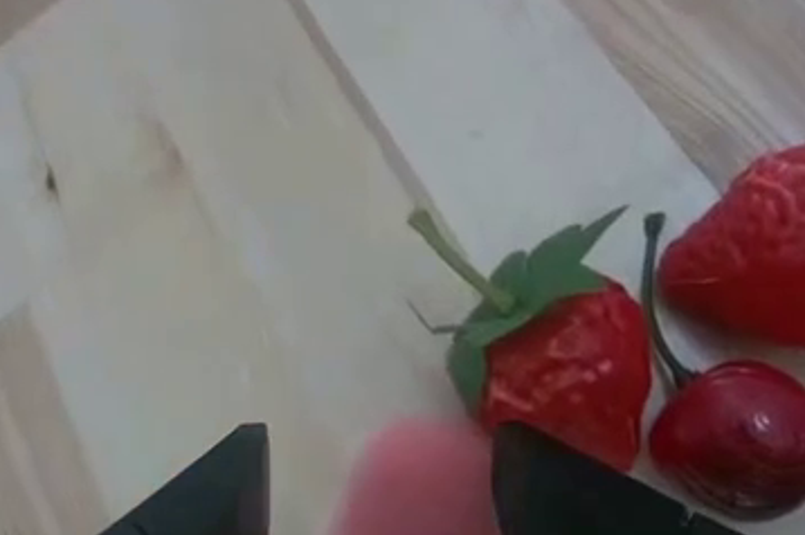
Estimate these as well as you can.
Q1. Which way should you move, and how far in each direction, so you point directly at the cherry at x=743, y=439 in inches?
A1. right by 2.1 inches / up by 0.1 inches

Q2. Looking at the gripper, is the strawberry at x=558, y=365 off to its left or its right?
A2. right

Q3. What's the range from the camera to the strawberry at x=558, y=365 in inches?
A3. 4.2 inches

